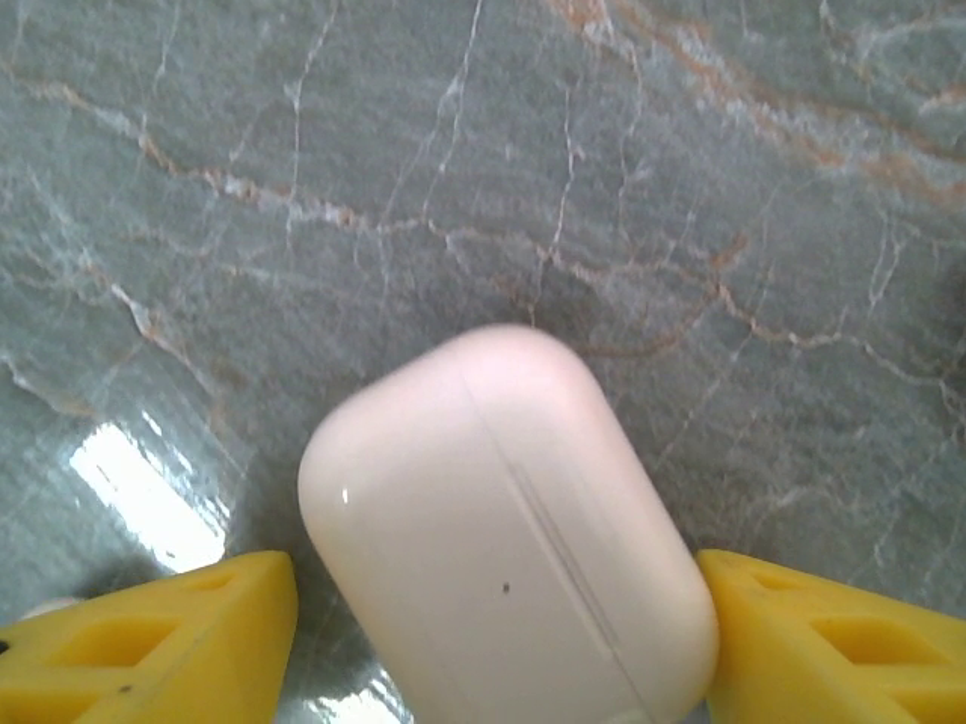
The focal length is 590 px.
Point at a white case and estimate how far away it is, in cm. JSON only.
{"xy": [498, 542], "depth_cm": 7.3}
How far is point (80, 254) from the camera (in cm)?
9.3
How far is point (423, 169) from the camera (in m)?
0.091
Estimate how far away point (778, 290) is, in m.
0.091
